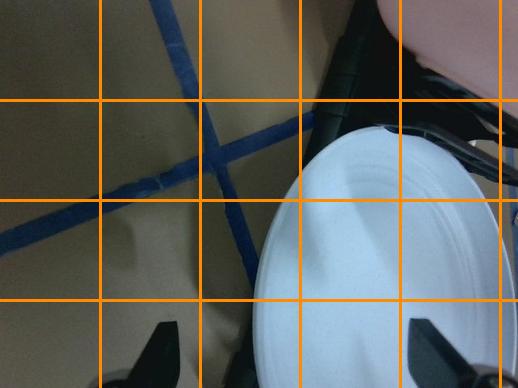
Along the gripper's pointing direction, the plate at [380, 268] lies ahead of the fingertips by 75 mm.
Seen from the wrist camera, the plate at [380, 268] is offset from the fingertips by 62 mm to the right.
